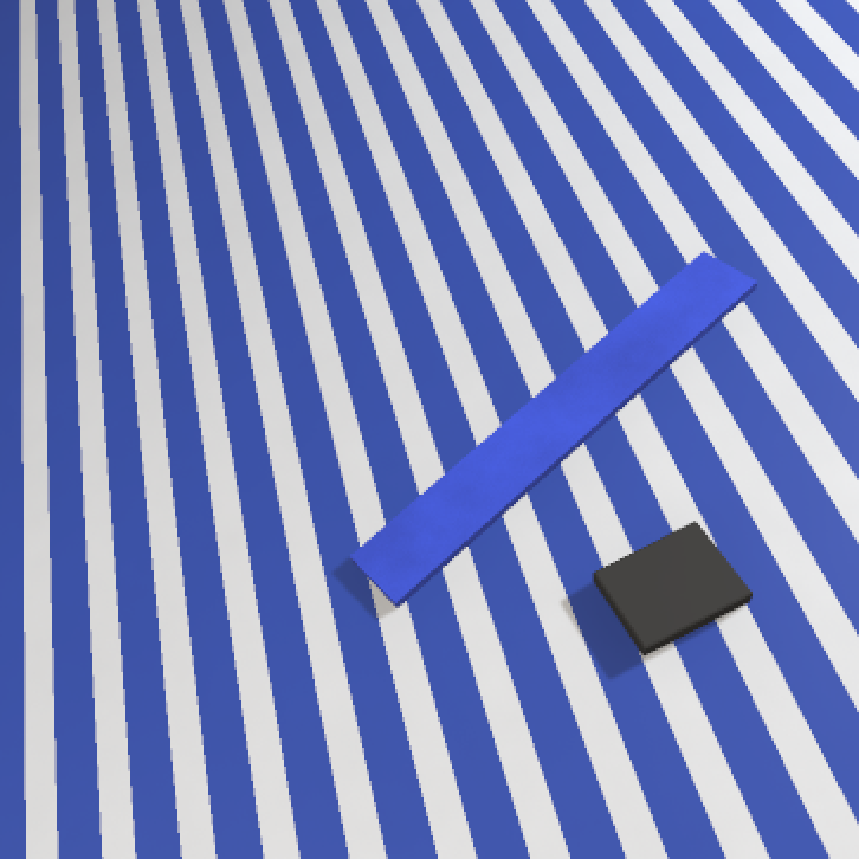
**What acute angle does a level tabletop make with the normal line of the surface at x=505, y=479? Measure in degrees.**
90°.

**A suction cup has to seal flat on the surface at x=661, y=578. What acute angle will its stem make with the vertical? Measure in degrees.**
0°.

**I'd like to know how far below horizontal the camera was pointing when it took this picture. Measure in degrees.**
56°.

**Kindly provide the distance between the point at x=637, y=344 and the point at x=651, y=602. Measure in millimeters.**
142 mm.

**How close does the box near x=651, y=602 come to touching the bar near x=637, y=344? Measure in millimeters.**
53 mm.

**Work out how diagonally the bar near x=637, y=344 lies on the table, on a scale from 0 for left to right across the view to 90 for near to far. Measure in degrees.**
42°.

